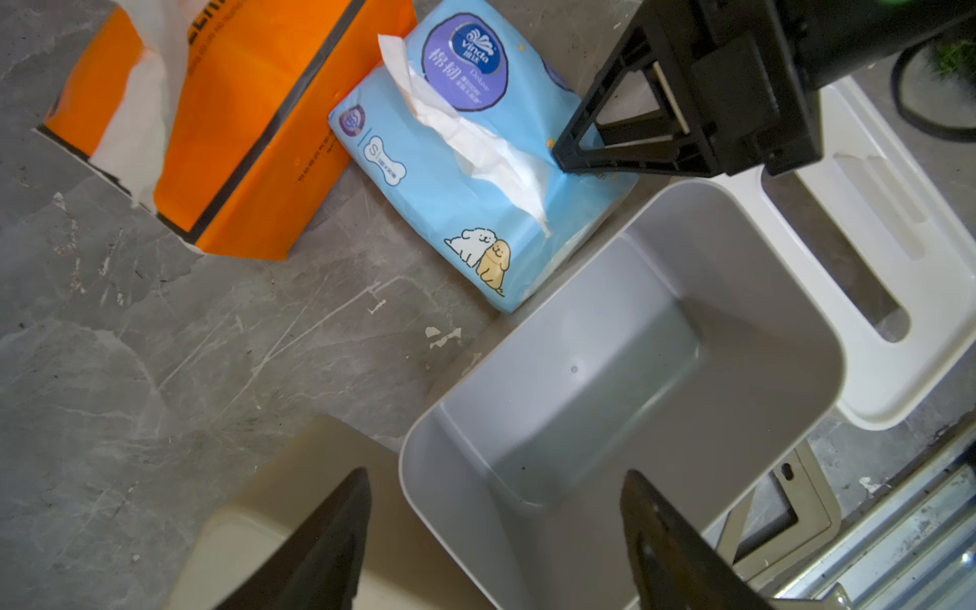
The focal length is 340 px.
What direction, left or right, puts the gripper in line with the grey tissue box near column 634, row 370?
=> Right, I think.
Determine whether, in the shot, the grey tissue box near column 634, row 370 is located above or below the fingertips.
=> In the shot, the grey tissue box near column 634, row 370 is above the fingertips.
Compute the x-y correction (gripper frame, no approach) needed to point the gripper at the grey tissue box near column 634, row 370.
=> It's 0.099 m to the right and 0.060 m down in the gripper's frame.
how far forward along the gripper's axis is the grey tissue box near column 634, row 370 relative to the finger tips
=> Estimated 0.126 m.
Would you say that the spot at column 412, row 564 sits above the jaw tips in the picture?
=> No.
